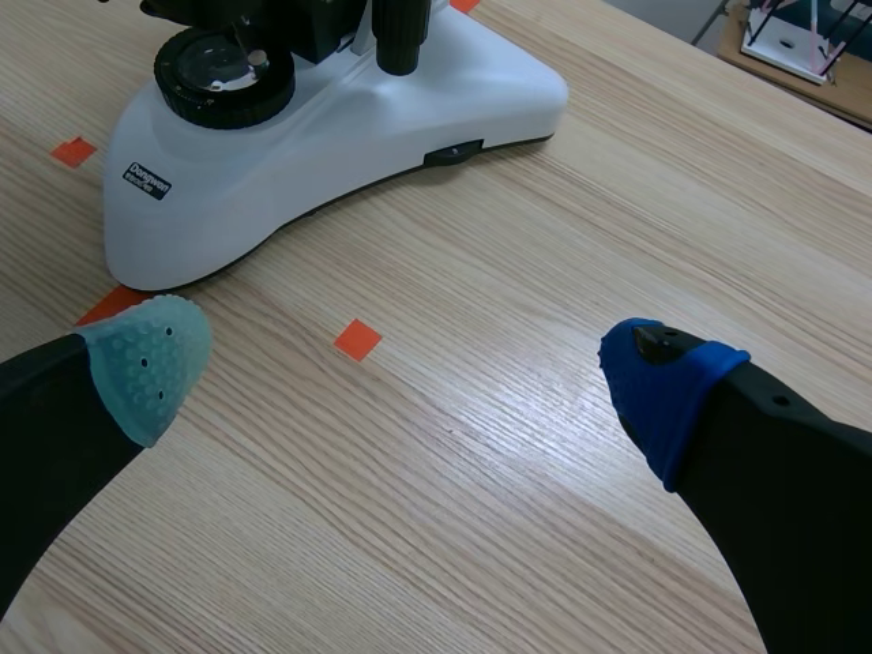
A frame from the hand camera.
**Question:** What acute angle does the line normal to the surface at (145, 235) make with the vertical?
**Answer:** 59 deg.

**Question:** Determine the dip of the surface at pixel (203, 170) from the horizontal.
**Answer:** 24 deg.

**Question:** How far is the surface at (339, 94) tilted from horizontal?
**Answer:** 33 deg.

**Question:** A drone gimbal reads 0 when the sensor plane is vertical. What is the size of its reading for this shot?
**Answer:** 64 deg.

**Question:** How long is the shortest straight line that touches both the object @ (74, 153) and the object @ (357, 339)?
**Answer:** 19.6 cm.

